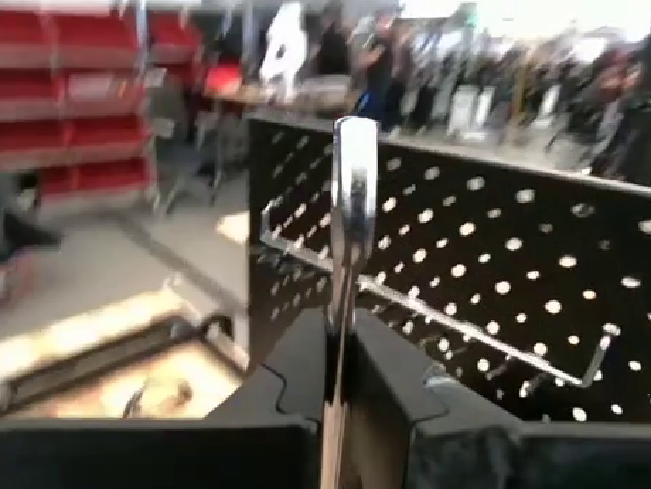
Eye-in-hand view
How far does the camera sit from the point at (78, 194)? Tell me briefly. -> The camera depth at the point at (78, 194) is 3.21 m.
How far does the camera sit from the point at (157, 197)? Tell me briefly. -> The camera depth at the point at (157, 197) is 3.77 m.
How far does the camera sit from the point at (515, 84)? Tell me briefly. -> The camera depth at the point at (515, 84) is 4.51 m.
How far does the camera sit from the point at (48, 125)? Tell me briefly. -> The camera depth at the point at (48, 125) is 2.95 m.
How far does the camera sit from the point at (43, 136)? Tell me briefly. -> The camera depth at the point at (43, 136) is 2.94 m.
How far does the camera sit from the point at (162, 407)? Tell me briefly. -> The camera depth at the point at (162, 407) is 0.63 m.
